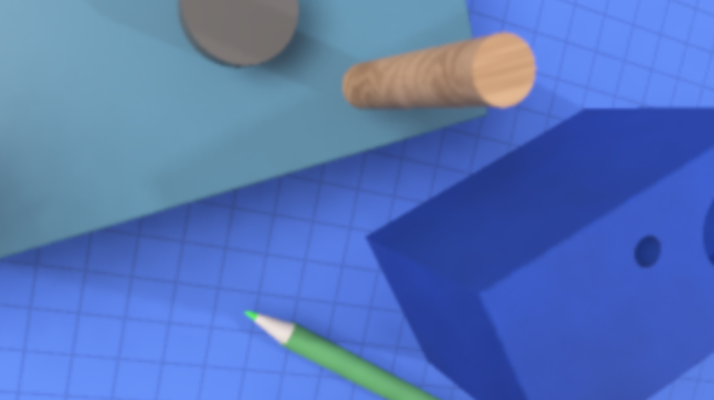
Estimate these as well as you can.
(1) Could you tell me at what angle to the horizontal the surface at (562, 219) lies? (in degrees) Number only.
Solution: 90
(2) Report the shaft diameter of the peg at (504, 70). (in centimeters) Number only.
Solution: 1
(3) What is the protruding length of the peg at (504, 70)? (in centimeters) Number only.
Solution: 7
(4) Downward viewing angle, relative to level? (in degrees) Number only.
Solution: 71
